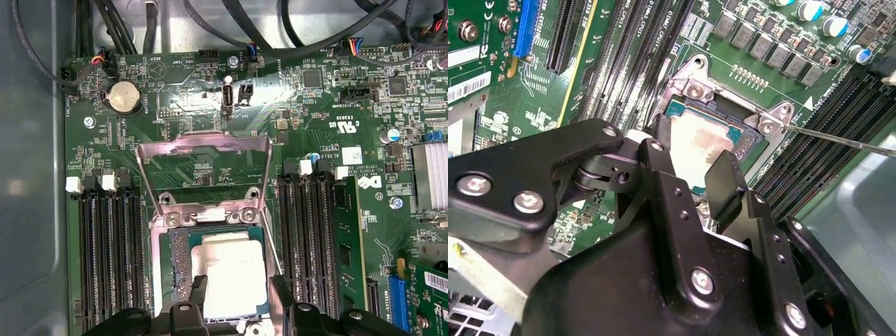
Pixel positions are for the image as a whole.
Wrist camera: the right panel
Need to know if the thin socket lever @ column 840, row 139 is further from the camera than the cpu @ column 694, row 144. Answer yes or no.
No.
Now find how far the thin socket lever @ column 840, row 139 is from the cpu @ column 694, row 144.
75 mm.
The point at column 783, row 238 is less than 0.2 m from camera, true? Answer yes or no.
Yes.
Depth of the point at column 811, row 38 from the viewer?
138 mm.
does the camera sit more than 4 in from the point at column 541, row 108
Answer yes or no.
Yes.
